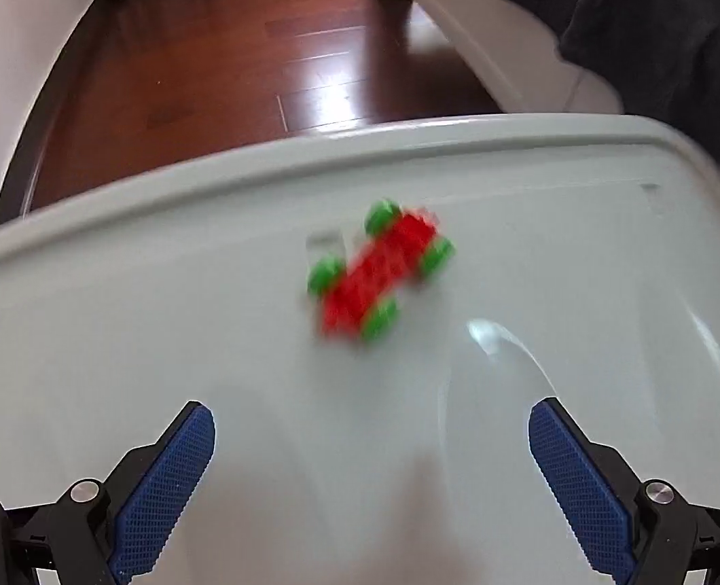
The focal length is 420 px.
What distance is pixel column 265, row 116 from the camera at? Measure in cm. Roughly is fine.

78

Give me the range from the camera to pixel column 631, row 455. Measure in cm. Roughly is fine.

16

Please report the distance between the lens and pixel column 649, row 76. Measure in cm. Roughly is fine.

28

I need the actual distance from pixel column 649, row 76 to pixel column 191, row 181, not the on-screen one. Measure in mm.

387

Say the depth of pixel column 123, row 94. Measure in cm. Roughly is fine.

85

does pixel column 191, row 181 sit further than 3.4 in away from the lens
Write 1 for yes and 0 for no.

1

